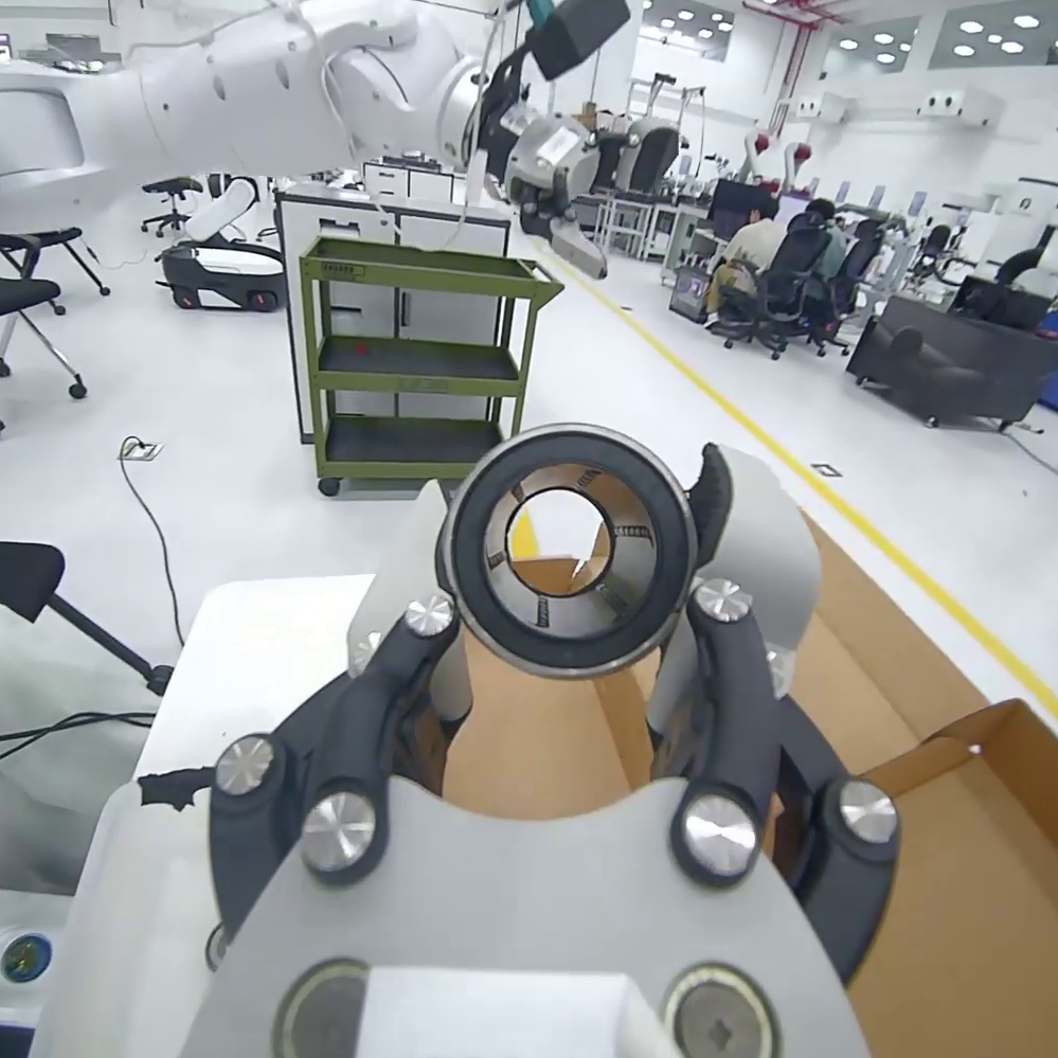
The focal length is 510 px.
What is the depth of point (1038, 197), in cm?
228.9
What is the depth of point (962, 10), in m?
4.456
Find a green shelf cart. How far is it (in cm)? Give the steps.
Position in the image: (354, 446)
Endpoints: (430, 252), (444, 478)
Span in pixels = √((444 - 430)² + (478 - 252)²) = 226 px
True span ≈ 67.8 cm
Distance = focal length × true span / span in pixels = 510 × 67.8 / 226 = 153.0 cm
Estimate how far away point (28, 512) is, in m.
1.379
